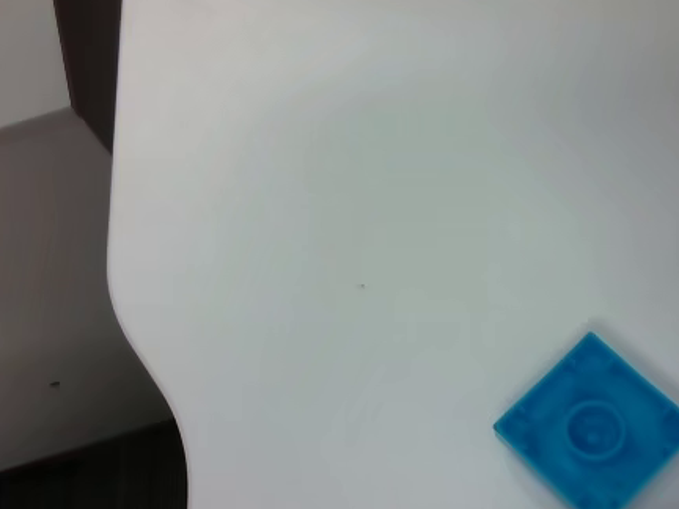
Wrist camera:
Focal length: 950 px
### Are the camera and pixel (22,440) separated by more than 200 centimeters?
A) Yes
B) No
B)

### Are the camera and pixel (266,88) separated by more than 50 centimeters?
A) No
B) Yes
A)

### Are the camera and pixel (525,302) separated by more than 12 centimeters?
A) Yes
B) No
A)

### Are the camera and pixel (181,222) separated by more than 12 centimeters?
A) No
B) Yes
B)

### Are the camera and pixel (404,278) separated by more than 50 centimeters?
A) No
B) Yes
A)

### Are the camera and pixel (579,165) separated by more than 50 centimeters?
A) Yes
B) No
B)

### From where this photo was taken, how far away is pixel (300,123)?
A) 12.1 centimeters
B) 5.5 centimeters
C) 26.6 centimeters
C)

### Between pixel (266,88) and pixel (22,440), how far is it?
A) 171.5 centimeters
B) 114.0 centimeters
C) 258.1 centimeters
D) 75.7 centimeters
D)

